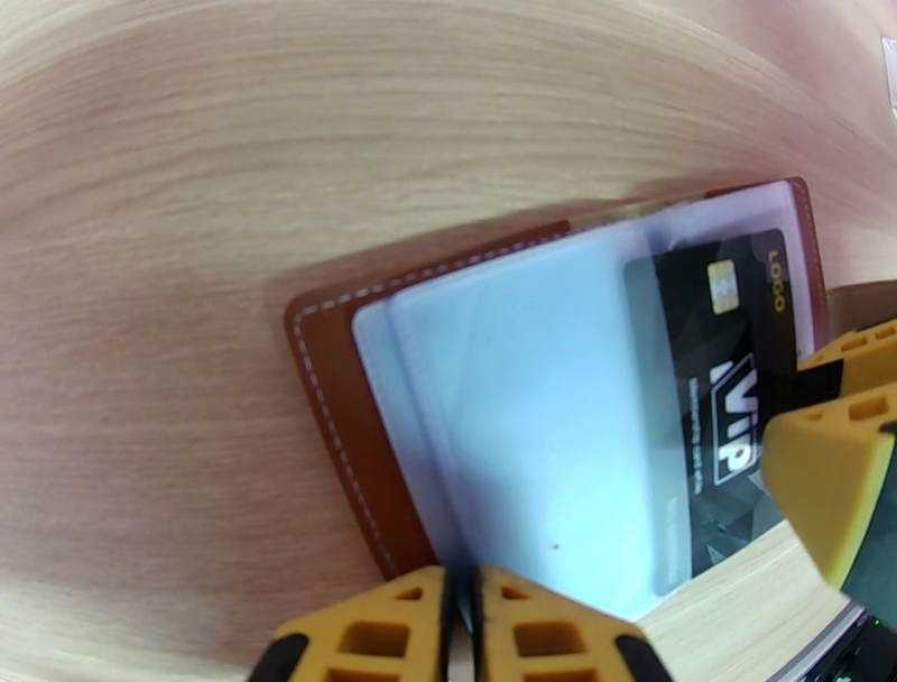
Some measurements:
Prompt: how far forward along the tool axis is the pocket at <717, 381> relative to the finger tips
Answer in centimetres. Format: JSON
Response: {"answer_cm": 2.4}

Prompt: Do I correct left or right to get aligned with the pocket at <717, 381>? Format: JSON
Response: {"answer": "right"}

